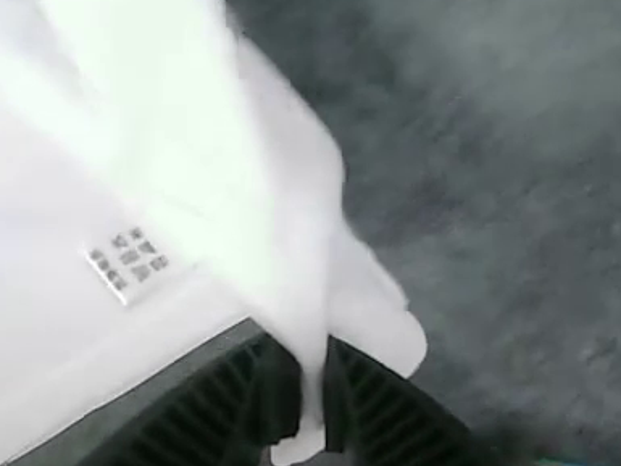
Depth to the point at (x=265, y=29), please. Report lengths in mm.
Estimated at 228 mm.
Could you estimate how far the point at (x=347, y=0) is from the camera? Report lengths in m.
It's 0.230 m away.
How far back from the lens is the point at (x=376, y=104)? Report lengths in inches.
Roughly 9.4 in.
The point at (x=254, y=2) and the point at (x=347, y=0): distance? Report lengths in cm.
2.9 cm or so.
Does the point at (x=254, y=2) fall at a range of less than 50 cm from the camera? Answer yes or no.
yes
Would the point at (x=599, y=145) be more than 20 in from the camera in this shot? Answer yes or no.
no
